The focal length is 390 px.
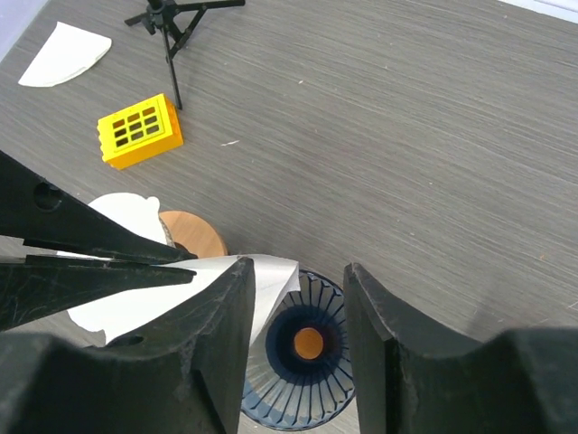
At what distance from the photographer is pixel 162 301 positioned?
190 mm

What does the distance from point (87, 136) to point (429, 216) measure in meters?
0.479

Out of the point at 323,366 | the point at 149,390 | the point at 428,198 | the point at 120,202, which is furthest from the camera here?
the point at 428,198

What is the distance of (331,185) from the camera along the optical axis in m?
0.471

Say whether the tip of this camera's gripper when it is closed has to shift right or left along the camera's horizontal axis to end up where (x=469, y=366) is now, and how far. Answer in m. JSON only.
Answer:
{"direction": "right", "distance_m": 0.016}

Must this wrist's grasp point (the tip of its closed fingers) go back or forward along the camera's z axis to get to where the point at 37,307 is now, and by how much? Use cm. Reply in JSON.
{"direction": "back", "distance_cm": 3.5}

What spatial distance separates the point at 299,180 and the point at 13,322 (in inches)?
15.38

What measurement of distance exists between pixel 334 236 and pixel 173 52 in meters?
0.344

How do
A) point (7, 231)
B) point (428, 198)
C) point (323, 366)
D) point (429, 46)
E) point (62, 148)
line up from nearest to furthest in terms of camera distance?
1. point (7, 231)
2. point (323, 366)
3. point (428, 198)
4. point (429, 46)
5. point (62, 148)

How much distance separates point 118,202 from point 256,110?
0.845ft

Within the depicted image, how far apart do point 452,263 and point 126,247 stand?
366 millimetres

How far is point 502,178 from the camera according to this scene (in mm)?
431

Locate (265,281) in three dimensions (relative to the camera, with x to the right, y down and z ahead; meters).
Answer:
(-0.010, 0.029, 0.174)

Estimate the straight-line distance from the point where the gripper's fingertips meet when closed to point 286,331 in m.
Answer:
0.173

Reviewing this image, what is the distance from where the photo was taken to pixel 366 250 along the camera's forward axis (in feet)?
1.446

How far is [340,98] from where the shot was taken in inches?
19.73

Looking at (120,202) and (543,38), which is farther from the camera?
(543,38)

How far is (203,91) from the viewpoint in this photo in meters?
0.548

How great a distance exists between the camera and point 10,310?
107 millimetres

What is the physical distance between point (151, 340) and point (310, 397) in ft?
0.720

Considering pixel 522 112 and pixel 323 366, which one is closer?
pixel 323 366

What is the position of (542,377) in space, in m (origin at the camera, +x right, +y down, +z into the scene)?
(0.021, 0.013, 0.031)

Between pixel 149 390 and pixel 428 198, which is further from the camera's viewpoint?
pixel 428 198

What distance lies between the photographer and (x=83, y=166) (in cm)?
55.4

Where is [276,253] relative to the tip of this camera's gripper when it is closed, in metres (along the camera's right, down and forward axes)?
(-0.017, 0.023, 0.313)

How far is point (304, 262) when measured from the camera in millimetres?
451

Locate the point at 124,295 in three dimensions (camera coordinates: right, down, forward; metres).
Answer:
(-0.081, 0.039, 0.196)
